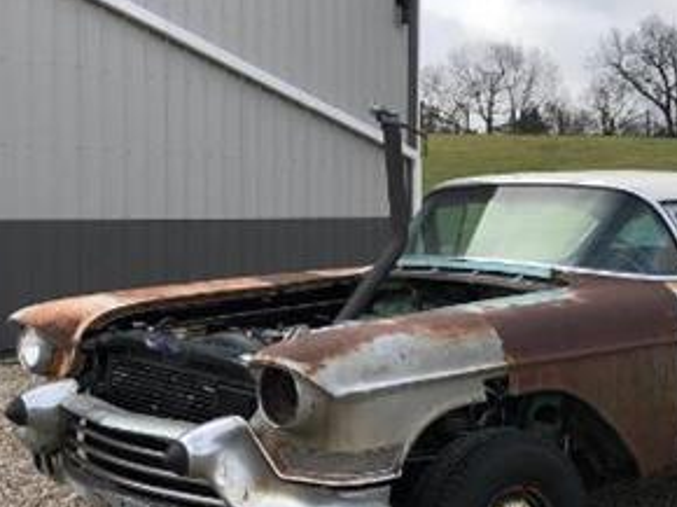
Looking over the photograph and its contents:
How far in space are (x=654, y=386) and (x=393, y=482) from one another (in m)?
1.07

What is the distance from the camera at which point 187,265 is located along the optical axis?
966 centimetres

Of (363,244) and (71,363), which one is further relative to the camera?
(363,244)

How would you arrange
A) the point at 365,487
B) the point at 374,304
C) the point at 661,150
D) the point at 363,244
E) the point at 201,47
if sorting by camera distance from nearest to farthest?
the point at 365,487 → the point at 374,304 → the point at 201,47 → the point at 363,244 → the point at 661,150

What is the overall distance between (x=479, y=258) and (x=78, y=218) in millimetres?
5143

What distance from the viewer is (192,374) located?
356 centimetres

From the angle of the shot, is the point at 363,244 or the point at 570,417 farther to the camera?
the point at 363,244

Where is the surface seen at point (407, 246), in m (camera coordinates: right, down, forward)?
(0.31, -0.03, 4.82)

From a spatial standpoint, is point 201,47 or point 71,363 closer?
point 71,363

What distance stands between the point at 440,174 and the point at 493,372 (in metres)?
29.4

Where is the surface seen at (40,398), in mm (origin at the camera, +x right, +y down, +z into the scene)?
(-1020, 502, 3858)

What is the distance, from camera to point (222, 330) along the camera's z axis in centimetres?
432

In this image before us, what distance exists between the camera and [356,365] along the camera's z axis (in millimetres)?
3037

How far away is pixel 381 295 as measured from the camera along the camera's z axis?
4.51 meters

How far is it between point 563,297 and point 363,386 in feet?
3.13

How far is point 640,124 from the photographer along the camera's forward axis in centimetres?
6906

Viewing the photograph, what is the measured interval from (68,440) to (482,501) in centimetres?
146

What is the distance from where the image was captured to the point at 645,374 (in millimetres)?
3655

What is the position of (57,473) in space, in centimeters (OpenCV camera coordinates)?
(-97, 76, 385)

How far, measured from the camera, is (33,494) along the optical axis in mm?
5164

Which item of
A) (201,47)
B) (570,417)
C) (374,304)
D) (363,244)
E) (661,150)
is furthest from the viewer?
(661,150)

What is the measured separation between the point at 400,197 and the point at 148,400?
1.29m

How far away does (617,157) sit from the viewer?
37.6 m
